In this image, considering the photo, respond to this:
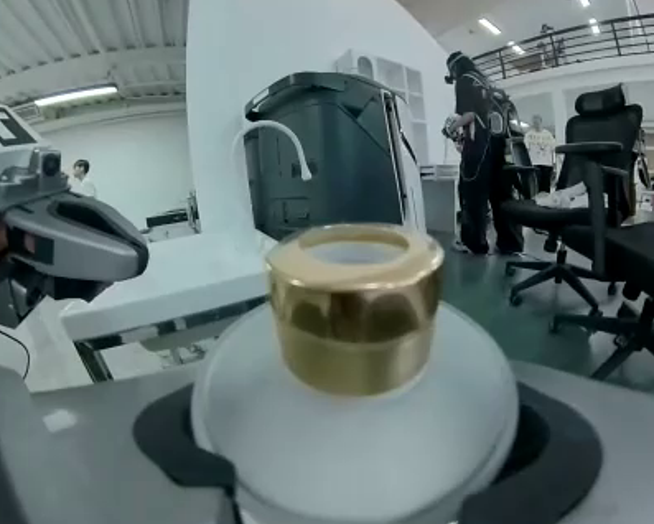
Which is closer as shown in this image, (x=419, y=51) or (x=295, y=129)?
(x=295, y=129)

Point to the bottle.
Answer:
(353, 412)

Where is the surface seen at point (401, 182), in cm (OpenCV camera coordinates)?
(29.3, -31.7, 91.9)

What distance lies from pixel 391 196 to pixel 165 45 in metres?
3.247

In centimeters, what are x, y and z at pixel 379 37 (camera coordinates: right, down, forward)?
(49.7, -234.4, 192.9)

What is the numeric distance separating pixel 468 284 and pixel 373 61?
2070mm

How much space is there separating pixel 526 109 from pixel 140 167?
7223mm

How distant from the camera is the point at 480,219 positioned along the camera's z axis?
5.258 ft

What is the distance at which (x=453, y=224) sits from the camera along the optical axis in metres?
2.376

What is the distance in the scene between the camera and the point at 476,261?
1578mm

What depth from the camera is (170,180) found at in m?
3.563

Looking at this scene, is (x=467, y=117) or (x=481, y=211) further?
(x=481, y=211)

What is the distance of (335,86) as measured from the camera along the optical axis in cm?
68.1

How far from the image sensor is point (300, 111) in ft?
2.494

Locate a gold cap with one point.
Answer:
(353, 304)

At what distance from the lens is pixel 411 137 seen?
991 mm

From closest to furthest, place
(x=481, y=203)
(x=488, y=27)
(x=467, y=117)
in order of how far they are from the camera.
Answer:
1. (x=467, y=117)
2. (x=481, y=203)
3. (x=488, y=27)

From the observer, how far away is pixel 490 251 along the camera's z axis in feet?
5.583

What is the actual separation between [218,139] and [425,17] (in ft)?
22.292
